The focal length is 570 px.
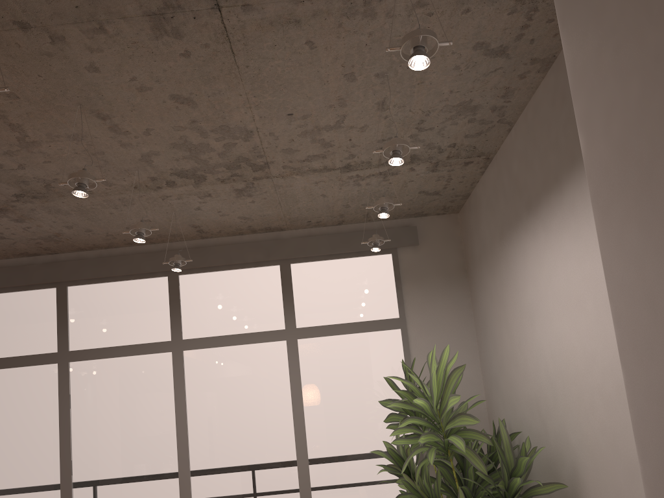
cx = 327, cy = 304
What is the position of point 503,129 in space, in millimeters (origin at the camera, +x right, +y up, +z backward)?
(1105, 1102, -3598)

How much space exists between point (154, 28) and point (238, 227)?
2.70 meters

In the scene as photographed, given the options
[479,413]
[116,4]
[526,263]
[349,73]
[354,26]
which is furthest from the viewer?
[479,413]

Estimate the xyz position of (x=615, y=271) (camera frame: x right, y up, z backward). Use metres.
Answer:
(0.53, 0.06, -1.06)

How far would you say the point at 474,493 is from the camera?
372cm

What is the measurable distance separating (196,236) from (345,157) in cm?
192

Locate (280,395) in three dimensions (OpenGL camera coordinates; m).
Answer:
(-0.41, -0.80, -4.99)

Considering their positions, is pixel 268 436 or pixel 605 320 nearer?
pixel 605 320

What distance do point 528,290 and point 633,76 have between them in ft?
9.17

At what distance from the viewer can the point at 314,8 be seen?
91.3 inches

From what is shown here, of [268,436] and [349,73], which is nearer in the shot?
[349,73]

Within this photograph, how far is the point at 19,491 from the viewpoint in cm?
491

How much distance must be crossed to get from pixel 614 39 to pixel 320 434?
169 inches

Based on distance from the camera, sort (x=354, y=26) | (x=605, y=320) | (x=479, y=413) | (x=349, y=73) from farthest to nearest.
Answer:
(x=479, y=413) → (x=349, y=73) → (x=605, y=320) → (x=354, y=26)

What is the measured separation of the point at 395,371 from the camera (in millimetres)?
5006

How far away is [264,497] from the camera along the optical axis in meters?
4.86

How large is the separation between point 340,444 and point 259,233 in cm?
202

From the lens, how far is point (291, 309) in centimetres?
511

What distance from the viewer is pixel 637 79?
0.93 m

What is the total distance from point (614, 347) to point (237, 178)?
8.48 ft

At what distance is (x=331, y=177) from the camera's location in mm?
4095

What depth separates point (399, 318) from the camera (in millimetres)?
5076

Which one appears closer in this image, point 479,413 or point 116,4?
point 116,4
